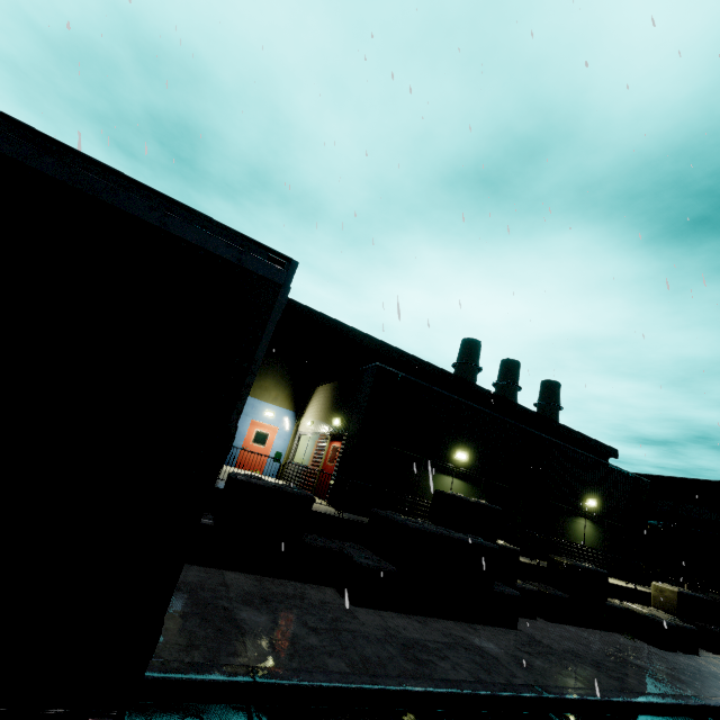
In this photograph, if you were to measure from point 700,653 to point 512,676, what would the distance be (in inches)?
503

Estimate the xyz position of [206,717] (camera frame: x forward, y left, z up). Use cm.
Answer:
(370, 158, -367)

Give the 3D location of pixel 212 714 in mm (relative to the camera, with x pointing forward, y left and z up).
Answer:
(3750, 1541, -3697)

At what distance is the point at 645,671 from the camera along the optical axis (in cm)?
892

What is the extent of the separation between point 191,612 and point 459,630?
19.1ft

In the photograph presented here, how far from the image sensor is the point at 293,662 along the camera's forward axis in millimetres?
4793

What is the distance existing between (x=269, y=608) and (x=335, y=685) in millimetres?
2191

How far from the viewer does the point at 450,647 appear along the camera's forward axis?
22.5 feet

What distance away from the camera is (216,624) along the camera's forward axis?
518cm

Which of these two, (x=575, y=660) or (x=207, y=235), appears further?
(x=575, y=660)

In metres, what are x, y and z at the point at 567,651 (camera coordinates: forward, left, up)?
(8.66, -4.99, -7.02)

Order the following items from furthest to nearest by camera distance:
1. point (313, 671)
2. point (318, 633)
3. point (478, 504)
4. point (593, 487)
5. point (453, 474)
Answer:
1. point (593, 487)
2. point (453, 474)
3. point (478, 504)
4. point (318, 633)
5. point (313, 671)

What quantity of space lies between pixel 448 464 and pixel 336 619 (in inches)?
319

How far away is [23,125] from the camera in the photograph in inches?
81.0

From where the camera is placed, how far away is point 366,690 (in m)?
4.64

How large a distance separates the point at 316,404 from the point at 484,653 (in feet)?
41.0

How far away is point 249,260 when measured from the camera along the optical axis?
2496mm

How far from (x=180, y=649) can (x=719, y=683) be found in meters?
14.1

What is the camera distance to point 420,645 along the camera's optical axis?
6.54 m

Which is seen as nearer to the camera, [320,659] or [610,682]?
[320,659]

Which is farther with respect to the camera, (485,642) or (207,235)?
(485,642)

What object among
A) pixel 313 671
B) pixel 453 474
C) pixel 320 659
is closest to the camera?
pixel 313 671

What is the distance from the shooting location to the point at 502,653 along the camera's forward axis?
7.34 meters
